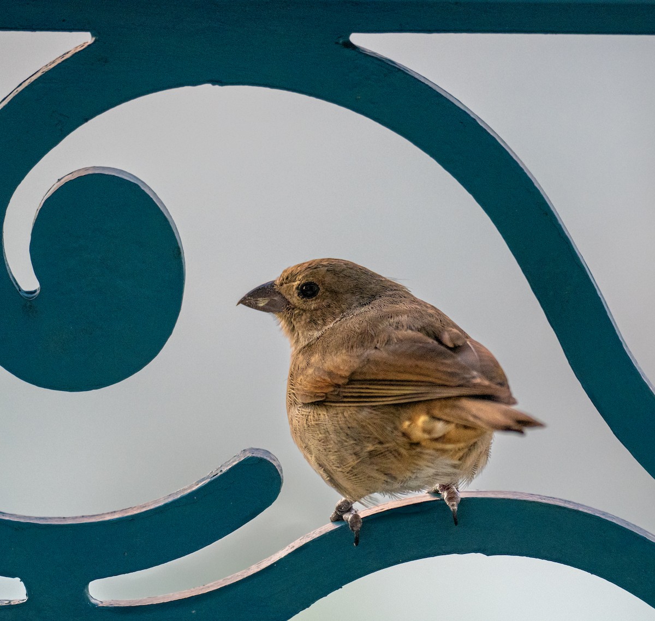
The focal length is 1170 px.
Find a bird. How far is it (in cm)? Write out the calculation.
Pixel: (383, 386)
Edge pixels: (281, 274), (470, 481)
Span in the image = sqrt((470 - 281)^2 + (481 - 274)^2) = 280 px
True span ≈ 6.6 cm
Distance from the camera = focal length * true span / span in the image = 1170 * 6.6 / 280 = 27.6 cm
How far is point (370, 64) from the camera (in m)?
0.223
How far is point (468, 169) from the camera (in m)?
0.231
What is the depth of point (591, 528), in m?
0.236
